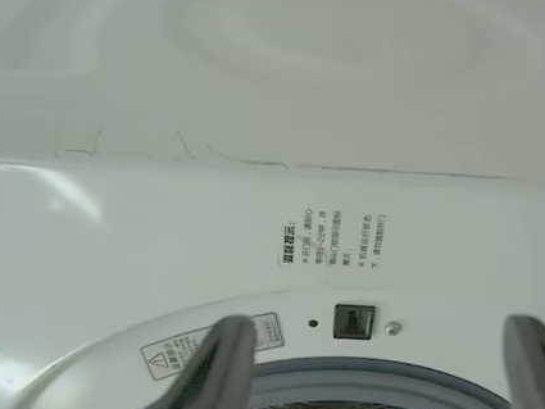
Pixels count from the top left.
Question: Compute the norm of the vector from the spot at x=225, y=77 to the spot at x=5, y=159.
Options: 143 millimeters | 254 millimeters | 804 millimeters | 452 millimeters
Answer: 143 millimeters

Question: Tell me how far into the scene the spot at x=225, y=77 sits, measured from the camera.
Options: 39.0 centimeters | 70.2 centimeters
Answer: 39.0 centimeters

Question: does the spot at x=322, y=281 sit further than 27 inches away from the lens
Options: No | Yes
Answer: No

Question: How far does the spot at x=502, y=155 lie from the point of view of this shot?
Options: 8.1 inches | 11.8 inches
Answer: 11.8 inches

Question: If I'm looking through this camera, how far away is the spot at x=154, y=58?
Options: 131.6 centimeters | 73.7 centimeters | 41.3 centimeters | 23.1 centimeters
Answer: 41.3 centimeters

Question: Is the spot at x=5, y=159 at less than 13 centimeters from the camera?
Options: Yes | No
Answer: No

